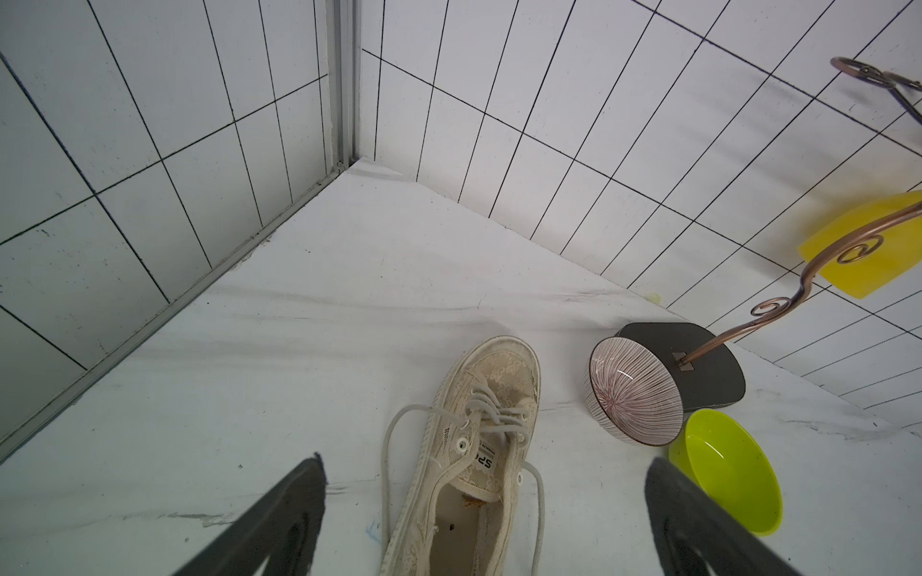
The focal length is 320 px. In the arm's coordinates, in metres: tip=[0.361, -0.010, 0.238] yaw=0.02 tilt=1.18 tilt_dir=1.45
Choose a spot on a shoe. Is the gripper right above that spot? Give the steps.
Shoe: at (459, 447)
Going straight down, the gripper lands at: (381, 533)
Error right in the image: about 0.037 m
Error up in the image: about 0.042 m
Image right, in the arm's axes = (cos(yaw), sin(yaw)) = (cos(0.02), sin(0.02)) = (1.000, 0.020)
Image up, in the arm's axes = (-sin(yaw), cos(yaw)) = (-0.020, 1.000)
Move = error right * image right + error up * image up = 0.037 * (1.000, 0.020) + 0.042 * (-0.020, 1.000) = (0.036, 0.043) m
Goal = tip + move = (0.361, -0.010) + (0.036, 0.043) = (0.397, 0.033) m
Length of the move = sqrt(0.036^2 + 0.043^2) = 0.056 m
Lined up (within 0.02 m)? 0.056 >= 0.02, so no
